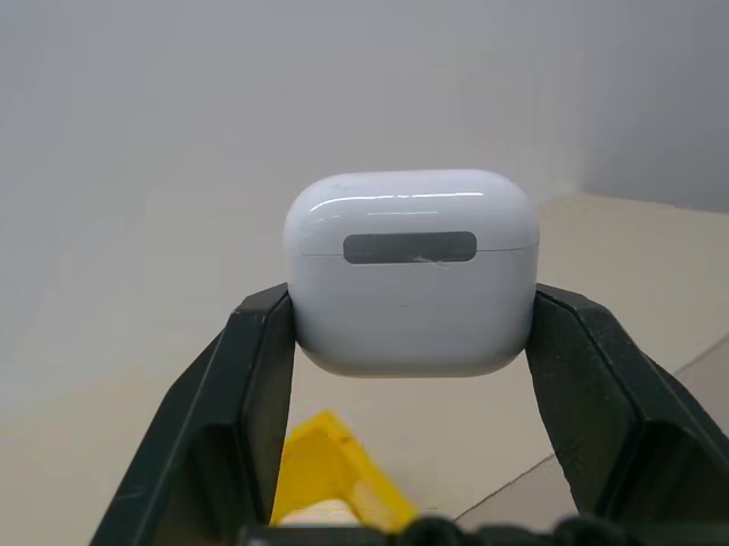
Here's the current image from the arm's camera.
Grasp planning: width of the white case @ (414, 262), in cm? Tell me briefly.
=> About 4.6 cm.
